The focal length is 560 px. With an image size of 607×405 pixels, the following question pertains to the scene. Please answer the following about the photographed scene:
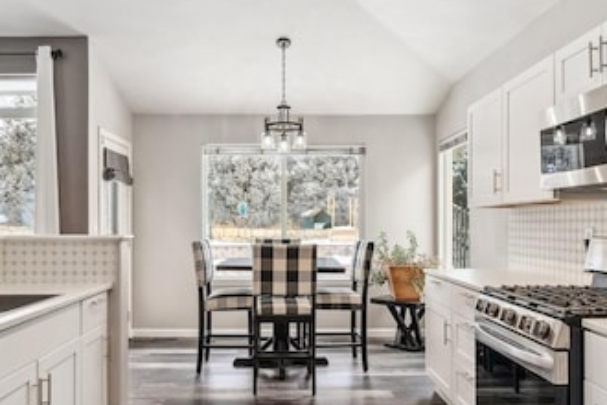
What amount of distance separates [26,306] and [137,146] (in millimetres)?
3862

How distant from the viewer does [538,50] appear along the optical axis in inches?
145

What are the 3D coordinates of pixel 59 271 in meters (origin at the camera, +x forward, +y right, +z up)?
(3.19, -1.43, -0.41)

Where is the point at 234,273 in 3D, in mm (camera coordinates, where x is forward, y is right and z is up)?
(5916, -747, -765)

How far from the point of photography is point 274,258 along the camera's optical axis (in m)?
4.17

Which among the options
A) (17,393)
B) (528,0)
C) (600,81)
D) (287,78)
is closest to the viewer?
(17,393)

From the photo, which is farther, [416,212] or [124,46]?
[416,212]

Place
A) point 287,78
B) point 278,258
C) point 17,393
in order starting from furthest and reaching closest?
point 287,78, point 278,258, point 17,393

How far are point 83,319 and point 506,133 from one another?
2538 mm

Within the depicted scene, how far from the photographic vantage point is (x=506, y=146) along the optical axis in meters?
3.33

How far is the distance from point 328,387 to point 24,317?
2561mm

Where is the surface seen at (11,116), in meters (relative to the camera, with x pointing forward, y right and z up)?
(4.55, -2.42, 0.70)

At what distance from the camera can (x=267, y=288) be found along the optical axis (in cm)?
423

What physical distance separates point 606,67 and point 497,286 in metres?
1.12

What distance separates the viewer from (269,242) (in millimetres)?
4294

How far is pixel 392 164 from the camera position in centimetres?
605

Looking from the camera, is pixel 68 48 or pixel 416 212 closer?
pixel 68 48

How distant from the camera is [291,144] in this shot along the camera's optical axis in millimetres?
4410

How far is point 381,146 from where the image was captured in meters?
6.06

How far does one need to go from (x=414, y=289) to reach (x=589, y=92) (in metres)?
3.20

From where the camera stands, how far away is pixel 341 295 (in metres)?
4.59

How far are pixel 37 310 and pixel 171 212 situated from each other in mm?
3794

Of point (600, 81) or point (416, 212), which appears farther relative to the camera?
point (416, 212)
